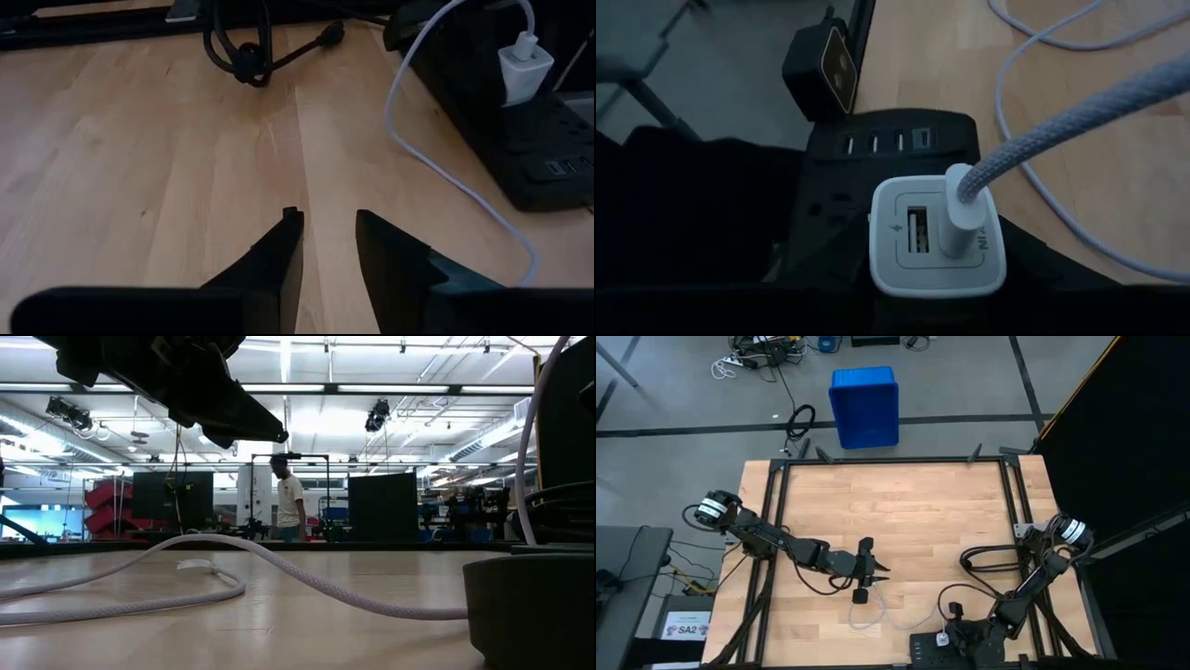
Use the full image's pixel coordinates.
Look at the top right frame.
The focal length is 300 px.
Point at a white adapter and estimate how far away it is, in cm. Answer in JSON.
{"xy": [935, 236], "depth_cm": 7.1}
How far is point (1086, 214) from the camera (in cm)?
14.7
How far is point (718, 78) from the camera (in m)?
1.58
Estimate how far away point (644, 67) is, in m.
0.55
